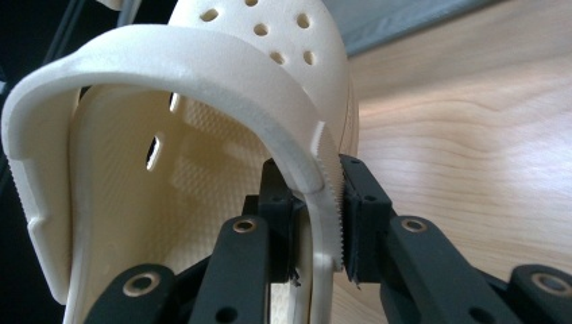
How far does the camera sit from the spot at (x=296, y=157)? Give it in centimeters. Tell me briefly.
In this image, the depth of the spot at (x=296, y=157) is roughly 7.2 cm.
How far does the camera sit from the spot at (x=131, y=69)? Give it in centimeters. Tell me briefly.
In this image, the depth of the spot at (x=131, y=69) is roughly 6.6 cm.
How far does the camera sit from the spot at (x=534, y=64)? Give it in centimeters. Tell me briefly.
In this image, the depth of the spot at (x=534, y=64) is roughly 15.8 cm.
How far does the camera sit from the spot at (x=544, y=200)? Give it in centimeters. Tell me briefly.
In this image, the depth of the spot at (x=544, y=200) is roughly 13.8 cm.
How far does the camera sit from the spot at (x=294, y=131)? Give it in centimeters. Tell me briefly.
In this image, the depth of the spot at (x=294, y=131) is roughly 7.1 cm.
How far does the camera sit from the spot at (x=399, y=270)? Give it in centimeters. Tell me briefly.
In this image, the depth of the spot at (x=399, y=270) is roughly 6.5 cm.
